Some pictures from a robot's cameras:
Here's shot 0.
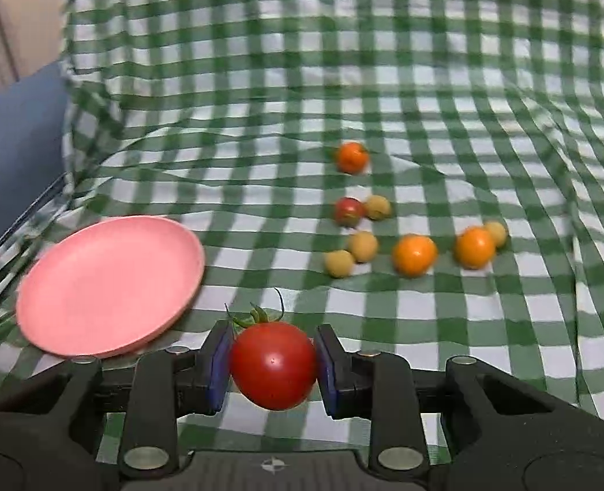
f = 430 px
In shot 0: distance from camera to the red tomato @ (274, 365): 12 cm
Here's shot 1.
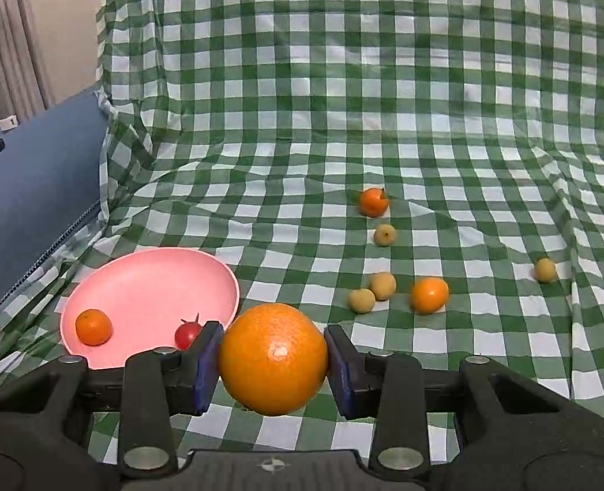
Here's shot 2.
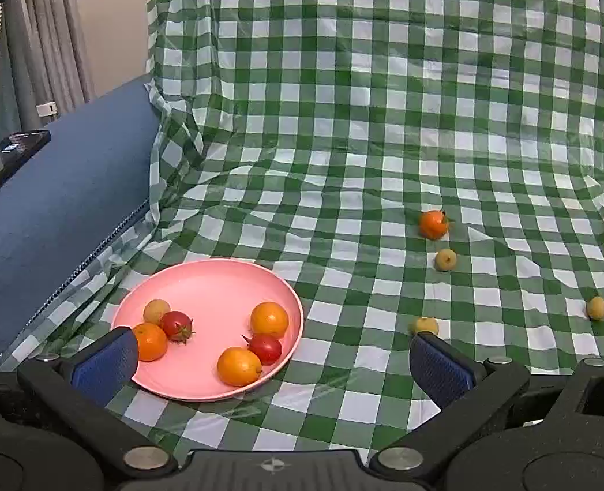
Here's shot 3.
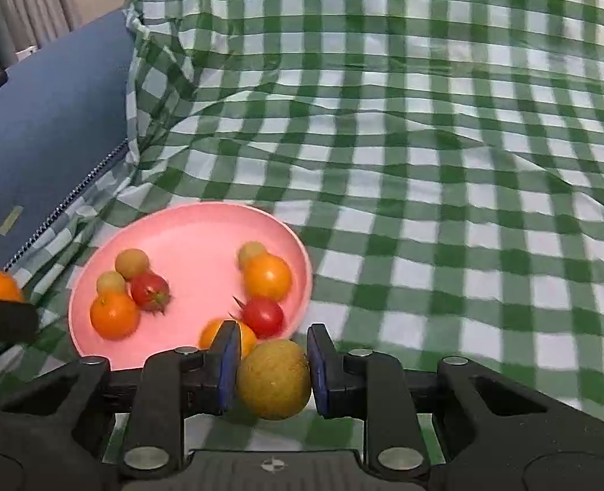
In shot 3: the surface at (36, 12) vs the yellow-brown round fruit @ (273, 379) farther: the surface at (36, 12)
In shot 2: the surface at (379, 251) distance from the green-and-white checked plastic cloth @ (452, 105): 31 cm
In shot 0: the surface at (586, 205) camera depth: 42 cm
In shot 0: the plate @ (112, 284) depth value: 40 cm
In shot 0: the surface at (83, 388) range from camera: 8 cm
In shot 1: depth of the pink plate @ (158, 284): 48 cm
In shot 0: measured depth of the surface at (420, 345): 32 cm
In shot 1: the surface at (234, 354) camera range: 12 cm
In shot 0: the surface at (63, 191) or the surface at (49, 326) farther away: the surface at (63, 191)
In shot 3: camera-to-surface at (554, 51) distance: 50 cm
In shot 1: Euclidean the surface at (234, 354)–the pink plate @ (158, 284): 39 cm
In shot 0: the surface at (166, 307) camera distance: 37 cm
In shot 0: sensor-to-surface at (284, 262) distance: 42 cm
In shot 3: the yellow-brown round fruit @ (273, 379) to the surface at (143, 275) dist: 25 cm
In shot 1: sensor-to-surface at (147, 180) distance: 68 cm
